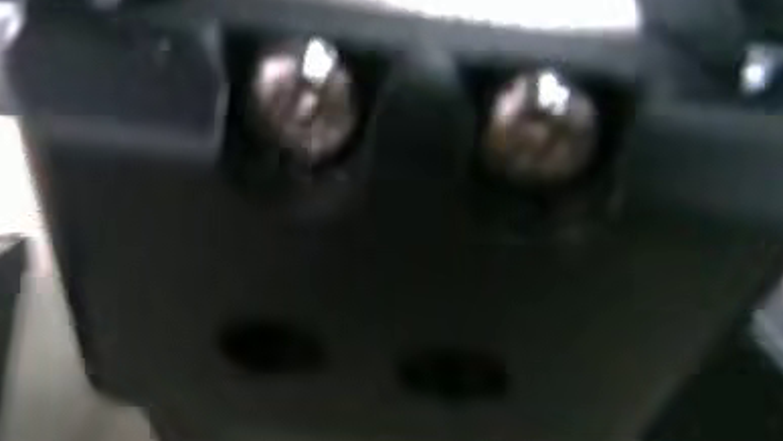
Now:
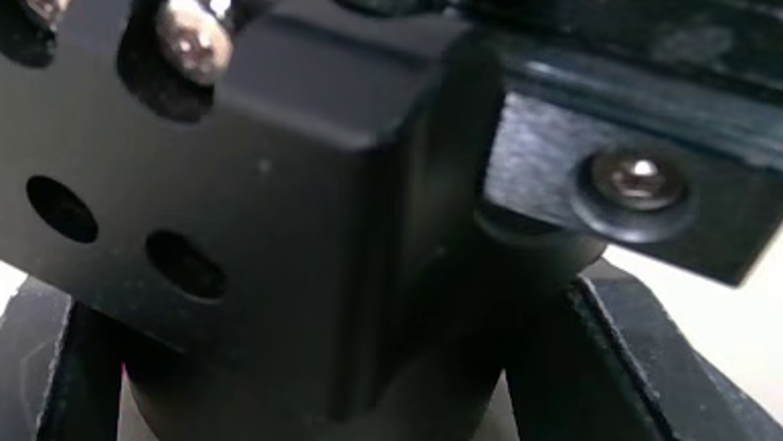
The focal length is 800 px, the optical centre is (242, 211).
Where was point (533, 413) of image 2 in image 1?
on the gripper
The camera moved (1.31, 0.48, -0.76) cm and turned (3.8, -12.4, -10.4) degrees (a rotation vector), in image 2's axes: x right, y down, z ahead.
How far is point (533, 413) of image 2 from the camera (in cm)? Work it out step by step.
In image 1: it moves with the camera, so can't triangulate
Depth ≈ 7.6 cm
